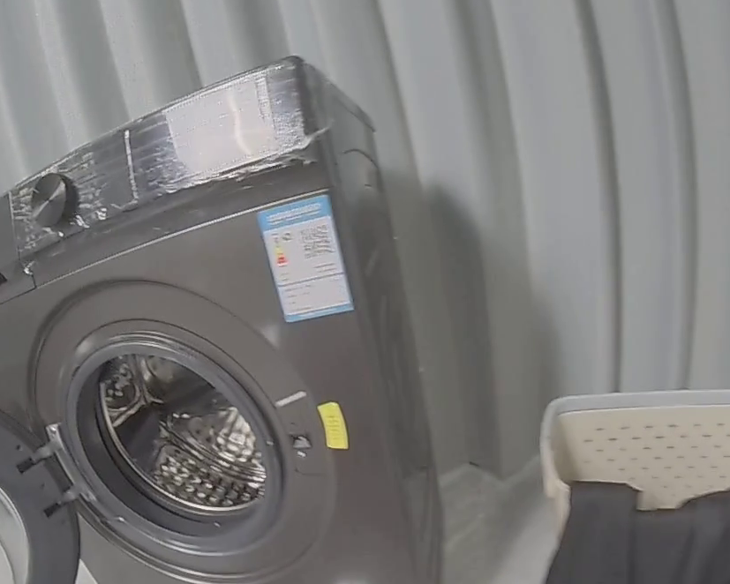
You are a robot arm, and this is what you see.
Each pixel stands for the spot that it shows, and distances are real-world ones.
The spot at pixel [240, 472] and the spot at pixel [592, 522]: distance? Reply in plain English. roughly 23.1 inches
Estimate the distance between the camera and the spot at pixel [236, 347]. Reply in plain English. That's 19.0 inches.
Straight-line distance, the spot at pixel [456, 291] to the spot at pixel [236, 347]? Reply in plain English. Somewhere around 24.7 inches.
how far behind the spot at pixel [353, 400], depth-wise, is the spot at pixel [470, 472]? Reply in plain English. About 25.2 inches.
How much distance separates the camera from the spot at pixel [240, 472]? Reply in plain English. I'd say 29.8 inches.
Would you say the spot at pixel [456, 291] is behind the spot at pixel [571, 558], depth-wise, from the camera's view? Yes.
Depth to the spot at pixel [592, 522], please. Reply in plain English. I'd say 17.0 inches.
